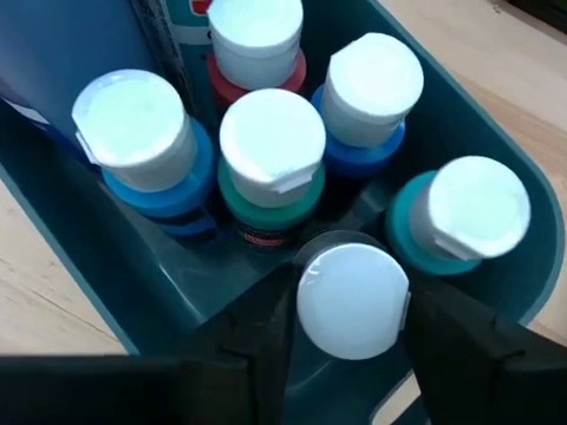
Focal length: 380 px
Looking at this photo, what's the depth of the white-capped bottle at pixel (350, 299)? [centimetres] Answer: 8.9 centimetres.
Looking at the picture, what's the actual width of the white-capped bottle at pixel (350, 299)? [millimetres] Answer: 25 millimetres.
